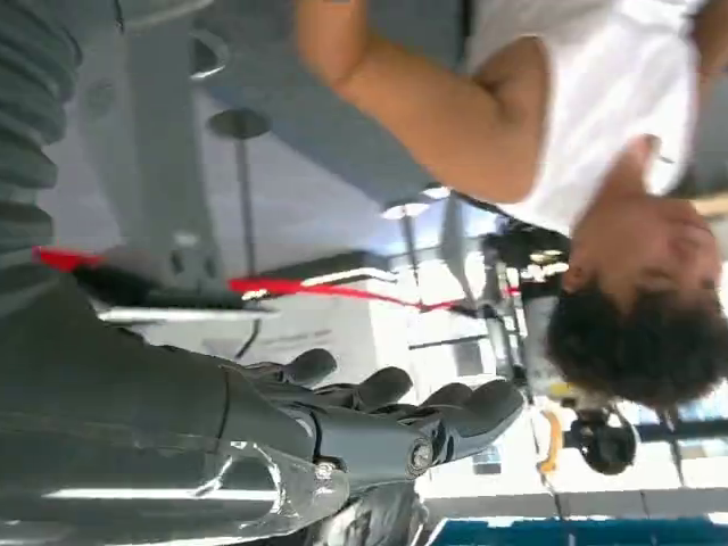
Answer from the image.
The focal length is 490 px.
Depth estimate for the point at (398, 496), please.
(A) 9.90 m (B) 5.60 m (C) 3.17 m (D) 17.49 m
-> C
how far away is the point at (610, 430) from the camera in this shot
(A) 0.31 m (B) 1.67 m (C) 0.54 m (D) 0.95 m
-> B
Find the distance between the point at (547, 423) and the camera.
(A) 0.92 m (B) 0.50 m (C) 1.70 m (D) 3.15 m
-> C
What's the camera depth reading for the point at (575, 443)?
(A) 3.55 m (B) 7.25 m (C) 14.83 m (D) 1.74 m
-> D
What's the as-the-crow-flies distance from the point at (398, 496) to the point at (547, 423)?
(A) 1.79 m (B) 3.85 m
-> A
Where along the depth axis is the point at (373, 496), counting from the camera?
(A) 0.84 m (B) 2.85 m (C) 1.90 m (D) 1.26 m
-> B
